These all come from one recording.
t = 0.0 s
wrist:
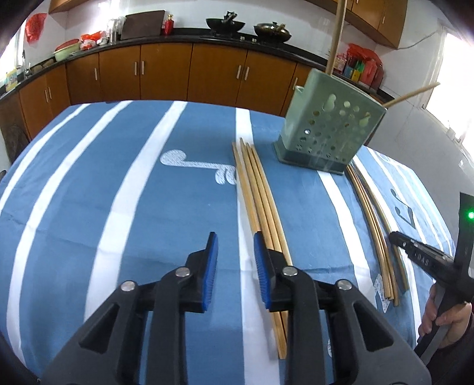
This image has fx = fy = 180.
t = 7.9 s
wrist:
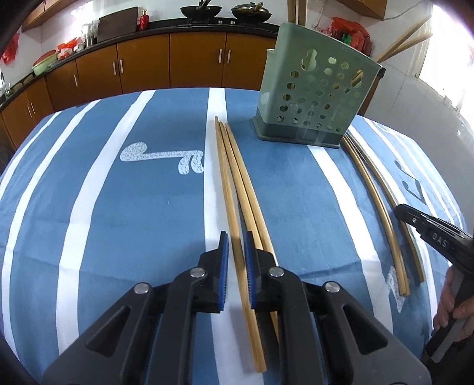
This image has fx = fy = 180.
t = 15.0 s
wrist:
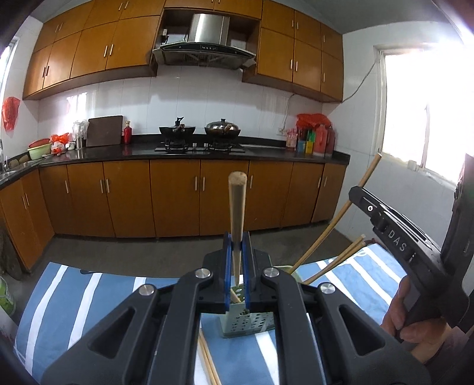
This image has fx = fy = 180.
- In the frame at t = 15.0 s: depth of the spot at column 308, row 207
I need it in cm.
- The spot at column 308, row 207 sits about 177 cm away.
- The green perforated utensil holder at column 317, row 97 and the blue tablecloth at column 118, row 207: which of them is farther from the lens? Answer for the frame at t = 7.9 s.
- The green perforated utensil holder is further away.
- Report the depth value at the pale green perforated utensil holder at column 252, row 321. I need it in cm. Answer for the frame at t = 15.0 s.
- It's 26 cm away.
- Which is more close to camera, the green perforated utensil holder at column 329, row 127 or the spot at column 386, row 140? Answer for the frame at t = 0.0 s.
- Going with the green perforated utensil holder at column 329, row 127.
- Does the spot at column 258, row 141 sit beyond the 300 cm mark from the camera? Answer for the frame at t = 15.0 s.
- No.
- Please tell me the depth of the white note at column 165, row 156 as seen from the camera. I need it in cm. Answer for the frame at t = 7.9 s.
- It's about 18 cm away.
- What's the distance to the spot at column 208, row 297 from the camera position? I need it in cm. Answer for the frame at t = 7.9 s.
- Looks like 6 cm.
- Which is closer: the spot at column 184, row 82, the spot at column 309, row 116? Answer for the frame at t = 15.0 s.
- That's the spot at column 184, row 82.
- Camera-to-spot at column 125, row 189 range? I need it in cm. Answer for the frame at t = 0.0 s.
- That's 17 cm.
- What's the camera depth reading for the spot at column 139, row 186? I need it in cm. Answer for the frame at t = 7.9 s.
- I'd estimate 15 cm.
